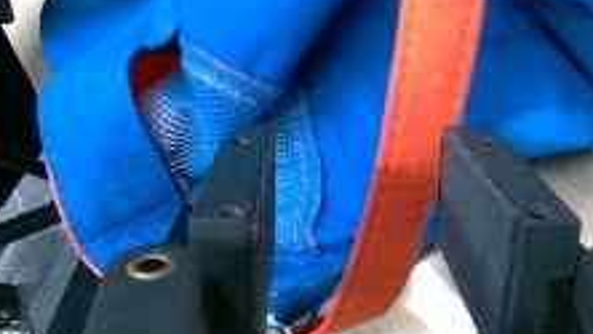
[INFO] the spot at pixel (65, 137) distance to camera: 6.3 inches
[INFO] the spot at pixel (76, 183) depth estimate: 6.3 inches
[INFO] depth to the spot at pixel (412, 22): 3.6 inches
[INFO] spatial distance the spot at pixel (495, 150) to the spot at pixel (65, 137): 4.7 inches
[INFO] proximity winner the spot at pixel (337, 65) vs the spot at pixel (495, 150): The spot at pixel (495, 150)
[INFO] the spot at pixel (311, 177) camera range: 5.8 inches
